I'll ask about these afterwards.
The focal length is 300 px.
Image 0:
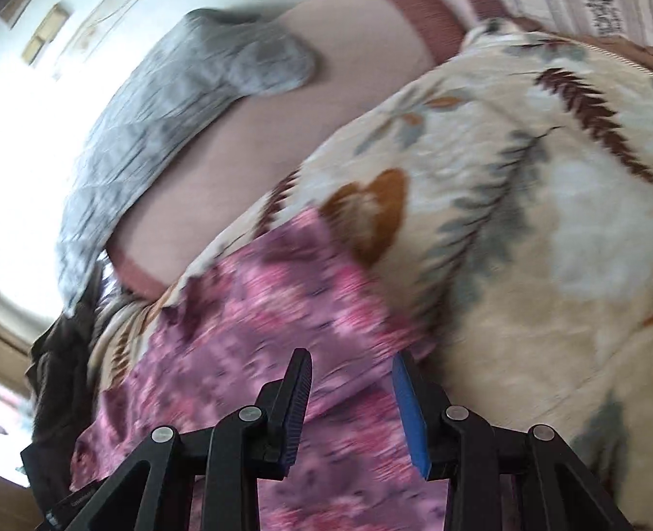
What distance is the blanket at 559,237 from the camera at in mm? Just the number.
150

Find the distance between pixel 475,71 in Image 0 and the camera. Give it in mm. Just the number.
291

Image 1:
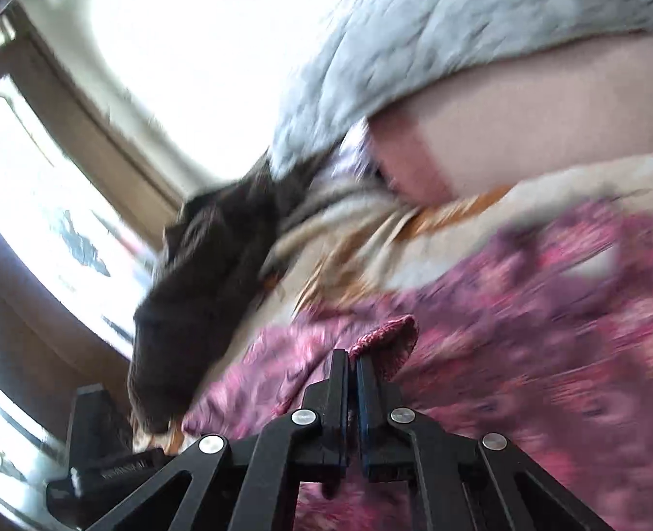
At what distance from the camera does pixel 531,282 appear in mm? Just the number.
174

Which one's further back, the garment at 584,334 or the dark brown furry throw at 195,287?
dark brown furry throw

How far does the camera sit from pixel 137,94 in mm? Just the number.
822

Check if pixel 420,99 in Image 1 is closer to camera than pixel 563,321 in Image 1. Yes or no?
No

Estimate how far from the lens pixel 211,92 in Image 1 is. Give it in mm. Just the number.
735

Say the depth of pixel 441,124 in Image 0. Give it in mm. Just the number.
270

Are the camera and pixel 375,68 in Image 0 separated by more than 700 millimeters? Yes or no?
No

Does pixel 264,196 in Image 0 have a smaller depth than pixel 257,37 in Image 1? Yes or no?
Yes

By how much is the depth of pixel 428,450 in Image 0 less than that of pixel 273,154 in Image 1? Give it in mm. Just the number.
333

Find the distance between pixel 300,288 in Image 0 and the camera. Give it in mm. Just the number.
236

